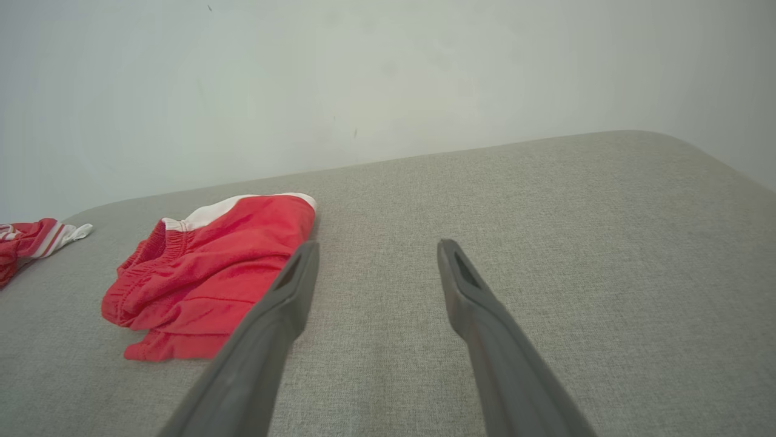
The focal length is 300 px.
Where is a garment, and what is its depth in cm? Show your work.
Position in the image: (200, 271)
Endpoints: (129, 358), (259, 196)
Apparent size = √((259 − 129)² + (358 − 196)²) = 208 px
Actual size ≈ 16.8 cm
Distance from the camera = focal length × actual size / apparent size = 300 × 16.8 / 208 = 24.2 cm
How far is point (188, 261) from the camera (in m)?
0.23
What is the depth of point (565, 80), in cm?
49.5
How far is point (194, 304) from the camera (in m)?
0.21
